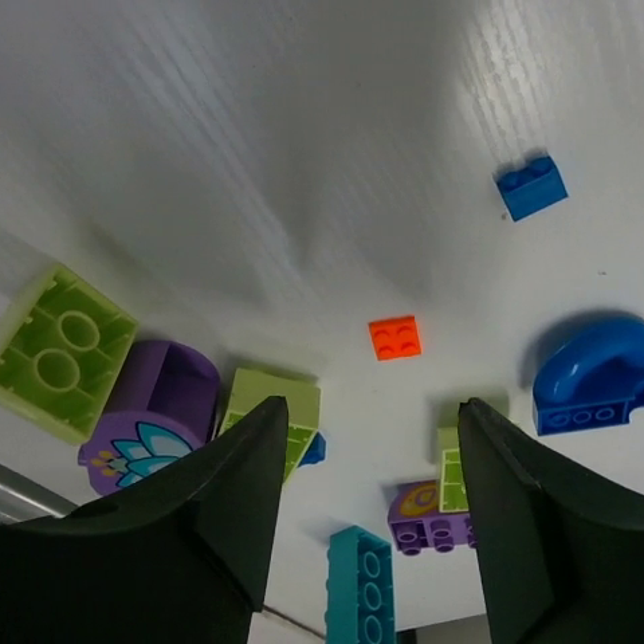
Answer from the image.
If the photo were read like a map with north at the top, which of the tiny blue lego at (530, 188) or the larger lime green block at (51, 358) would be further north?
The tiny blue lego.

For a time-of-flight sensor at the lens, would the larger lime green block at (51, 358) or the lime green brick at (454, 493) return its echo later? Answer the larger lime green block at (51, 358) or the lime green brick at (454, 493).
The lime green brick.

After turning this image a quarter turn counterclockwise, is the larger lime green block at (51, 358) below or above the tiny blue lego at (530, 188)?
Below.

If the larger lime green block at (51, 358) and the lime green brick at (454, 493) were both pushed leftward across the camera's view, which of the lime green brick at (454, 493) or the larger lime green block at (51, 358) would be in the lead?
The larger lime green block.

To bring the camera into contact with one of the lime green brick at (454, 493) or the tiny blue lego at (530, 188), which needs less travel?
The tiny blue lego.

